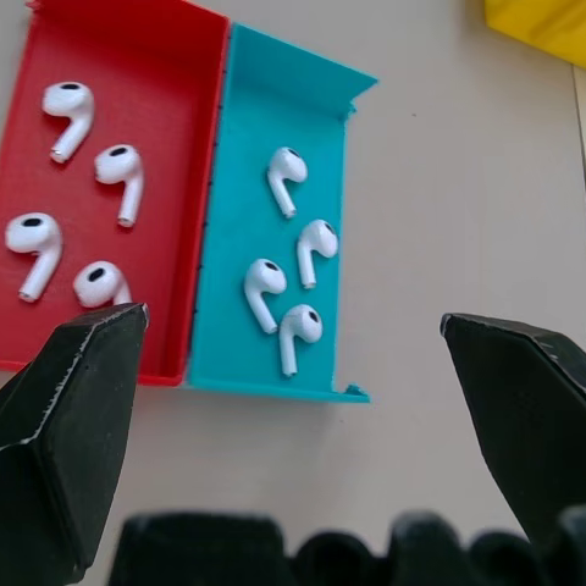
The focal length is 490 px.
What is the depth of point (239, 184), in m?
0.216
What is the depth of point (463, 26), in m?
0.303
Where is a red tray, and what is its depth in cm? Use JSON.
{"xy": [149, 57], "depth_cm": 21.0}
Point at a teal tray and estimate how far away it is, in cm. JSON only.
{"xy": [287, 97], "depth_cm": 23.4}
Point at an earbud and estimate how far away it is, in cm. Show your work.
Pixel: (32, 232)
Opposite edges: (26, 214), (45, 285)
Span in pixels = √((45 − 26)² + (285 − 214)²) = 73 px
Physical span ≈ 2.6 cm
Distance = focal length × physical span / span in pixels = 490 × 2.6 / 73 = 17.5 cm
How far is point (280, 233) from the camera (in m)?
0.218
